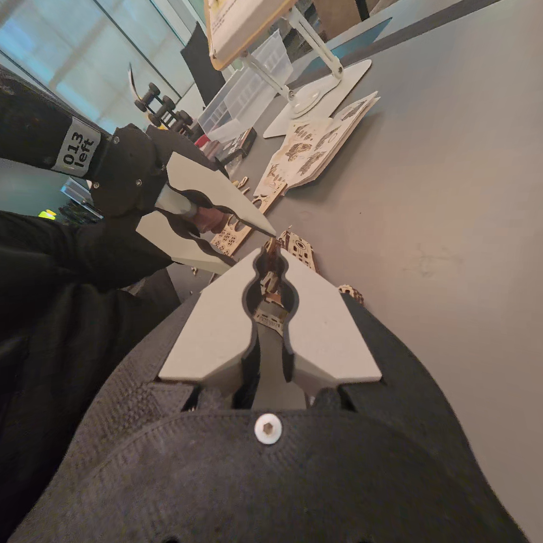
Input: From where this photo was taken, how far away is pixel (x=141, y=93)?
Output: About 408.6 cm
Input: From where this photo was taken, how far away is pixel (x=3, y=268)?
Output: About 23.1 cm
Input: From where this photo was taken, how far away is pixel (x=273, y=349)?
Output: About 22.3 cm
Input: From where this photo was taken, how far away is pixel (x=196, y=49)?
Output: About 143.7 cm
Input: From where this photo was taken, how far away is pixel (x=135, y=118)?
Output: About 420.8 cm
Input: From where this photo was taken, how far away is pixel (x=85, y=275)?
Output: About 34.4 cm
